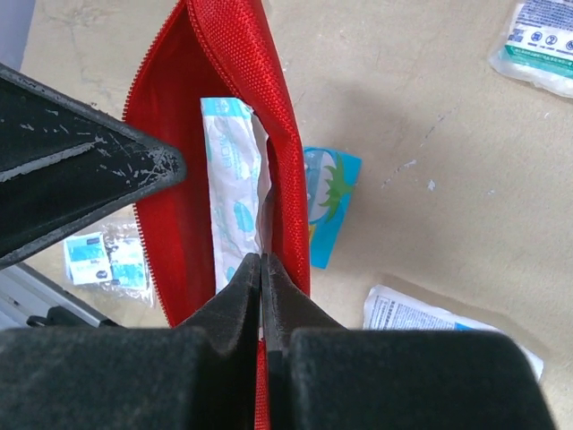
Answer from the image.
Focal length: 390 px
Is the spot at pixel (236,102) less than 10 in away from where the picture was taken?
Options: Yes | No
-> Yes
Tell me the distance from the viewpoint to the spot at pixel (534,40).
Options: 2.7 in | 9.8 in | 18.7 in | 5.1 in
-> 9.8 in
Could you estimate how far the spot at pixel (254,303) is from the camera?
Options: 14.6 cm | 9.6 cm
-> 9.6 cm
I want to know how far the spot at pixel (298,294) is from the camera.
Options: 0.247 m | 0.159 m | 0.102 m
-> 0.102 m
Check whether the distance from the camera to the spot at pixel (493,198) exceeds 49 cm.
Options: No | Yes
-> No
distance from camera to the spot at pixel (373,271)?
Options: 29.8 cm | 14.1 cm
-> 29.8 cm
